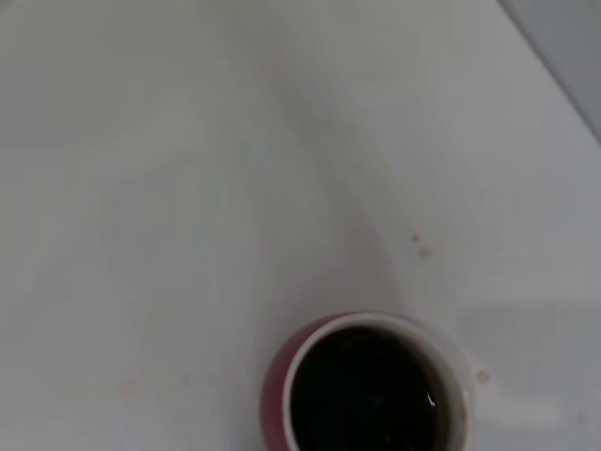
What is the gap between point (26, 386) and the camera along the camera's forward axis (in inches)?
11.65

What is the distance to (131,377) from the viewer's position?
11.92 inches

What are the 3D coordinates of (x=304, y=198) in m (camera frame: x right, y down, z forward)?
(-0.001, -0.017, 0.342)

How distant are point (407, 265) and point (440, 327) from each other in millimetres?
40

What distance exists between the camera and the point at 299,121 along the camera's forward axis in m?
0.356

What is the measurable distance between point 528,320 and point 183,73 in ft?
0.841

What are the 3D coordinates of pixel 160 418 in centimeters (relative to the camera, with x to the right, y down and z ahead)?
(-7.6, 10.0, 29.8)

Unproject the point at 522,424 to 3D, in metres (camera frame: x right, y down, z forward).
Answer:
(0.119, 0.109, 0.317)

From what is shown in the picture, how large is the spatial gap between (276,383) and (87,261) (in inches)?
4.89

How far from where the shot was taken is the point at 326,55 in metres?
0.372

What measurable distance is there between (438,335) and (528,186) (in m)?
0.113

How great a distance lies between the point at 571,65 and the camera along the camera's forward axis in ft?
1.227

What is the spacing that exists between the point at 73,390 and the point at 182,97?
179 millimetres

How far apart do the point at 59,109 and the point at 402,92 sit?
0.212m

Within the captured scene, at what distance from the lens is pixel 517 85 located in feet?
1.248

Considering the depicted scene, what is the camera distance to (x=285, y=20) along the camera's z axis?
377 millimetres

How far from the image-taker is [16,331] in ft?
0.996

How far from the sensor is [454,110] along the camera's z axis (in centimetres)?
37.0
